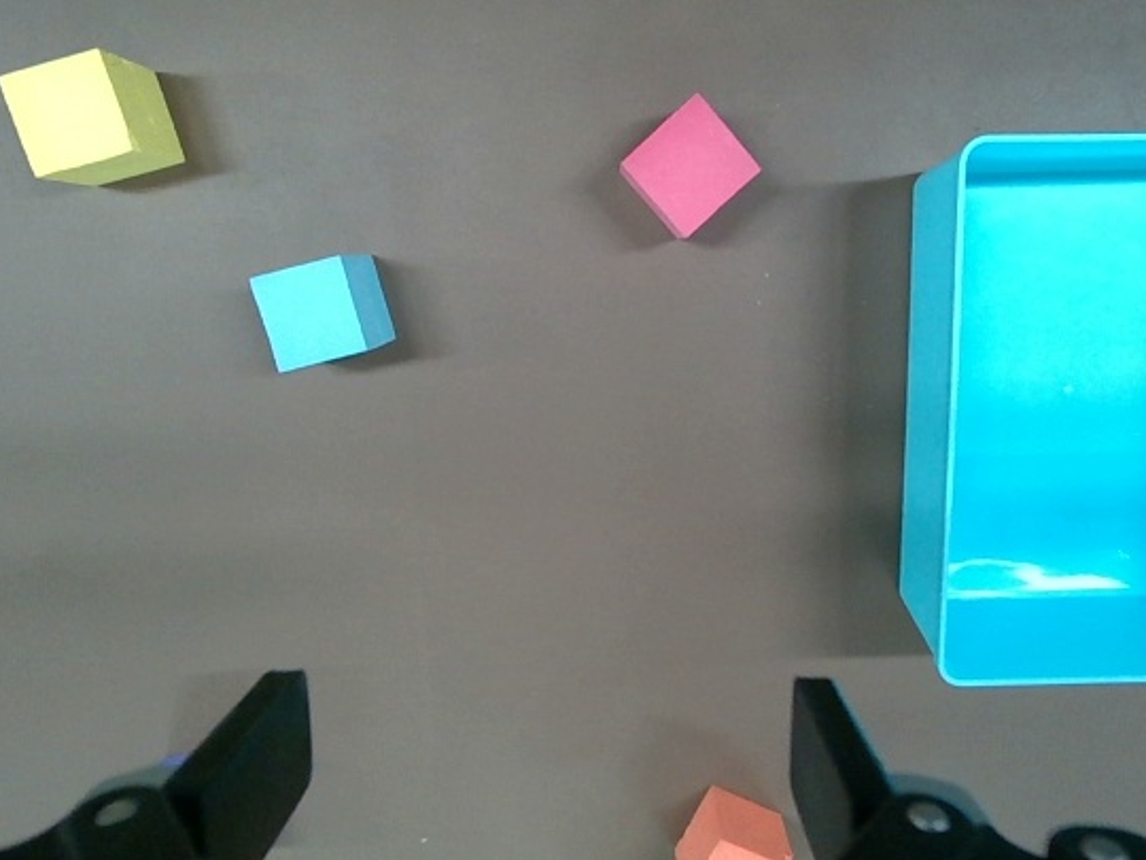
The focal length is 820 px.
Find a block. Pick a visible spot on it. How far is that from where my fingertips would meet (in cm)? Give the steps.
Where the fingertips would meet: at (558, 695), depth ~ 16.4 cm
Block: at (90, 111), depth ~ 47.4 cm
Ahead = object depth - fingertip depth = 47.4 - 16.4 = 31.0 cm
Right of the fingertips ~ -29.3 cm
Down from the fingertips ~ -22.6 cm
Total distance = sqrt(ahead**2 + right**2 + down**2) = sqrt(31.0**2 + (-29.3)**2 + (-22.6)**2) = 48.3 cm
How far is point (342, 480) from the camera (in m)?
0.58
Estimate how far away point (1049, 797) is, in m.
0.62
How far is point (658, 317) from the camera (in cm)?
55.7
